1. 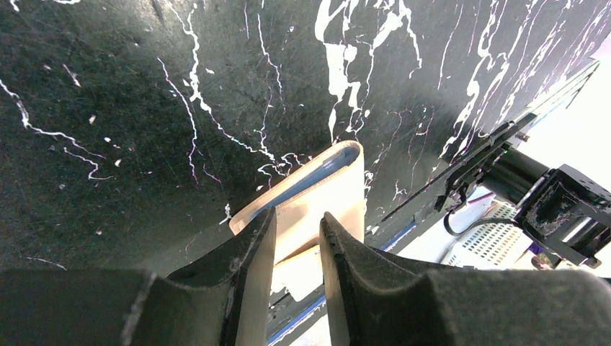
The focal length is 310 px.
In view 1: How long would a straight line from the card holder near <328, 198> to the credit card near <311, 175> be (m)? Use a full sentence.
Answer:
The direct distance between the card holder near <328, 198> and the credit card near <311, 175> works out to 0.015 metres.
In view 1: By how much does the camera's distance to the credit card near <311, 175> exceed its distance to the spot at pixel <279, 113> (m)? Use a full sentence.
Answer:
The extra depth of the credit card near <311, 175> over the spot at pixel <279, 113> is 0.032 metres.
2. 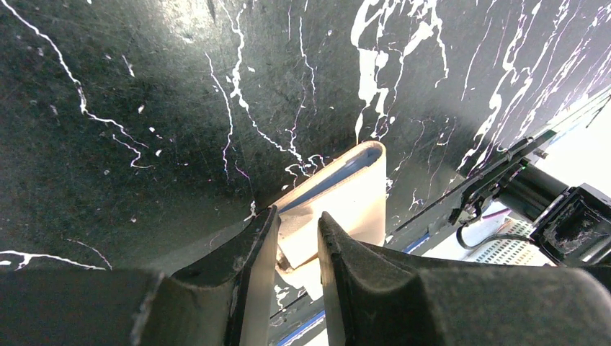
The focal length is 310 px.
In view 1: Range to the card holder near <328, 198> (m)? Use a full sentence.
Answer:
Relative to the camera, the card holder near <328, 198> sits at a depth of 0.165 metres.
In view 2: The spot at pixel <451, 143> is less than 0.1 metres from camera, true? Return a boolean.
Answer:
False
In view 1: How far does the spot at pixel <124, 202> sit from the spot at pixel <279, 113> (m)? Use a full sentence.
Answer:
The segment joining the spot at pixel <279, 113> and the spot at pixel <124, 202> has a length of 0.067 metres.
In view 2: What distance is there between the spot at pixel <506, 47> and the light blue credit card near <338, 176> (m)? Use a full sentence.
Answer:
A straight line from the spot at pixel <506, 47> to the light blue credit card near <338, 176> would be 0.147 metres long.
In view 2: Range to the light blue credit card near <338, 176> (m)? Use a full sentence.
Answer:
Measured from the camera, the light blue credit card near <338, 176> is 0.162 metres away.
